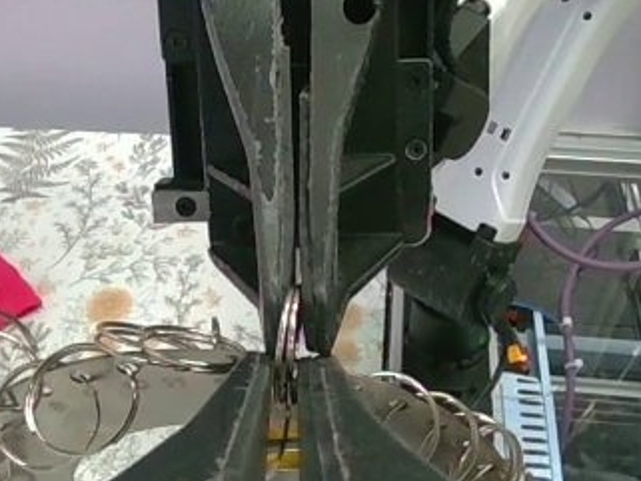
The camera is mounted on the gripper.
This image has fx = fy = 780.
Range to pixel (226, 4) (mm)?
Roughly 175 mm.

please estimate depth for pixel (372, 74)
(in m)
Somewhere near 0.197 m.

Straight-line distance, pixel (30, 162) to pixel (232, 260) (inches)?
Looks like 27.1 in.

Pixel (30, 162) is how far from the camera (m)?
Roughly 0.818 m.

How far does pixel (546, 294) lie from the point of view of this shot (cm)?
Roughly 69.4 cm from the viewpoint.

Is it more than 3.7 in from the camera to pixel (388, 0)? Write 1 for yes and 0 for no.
1

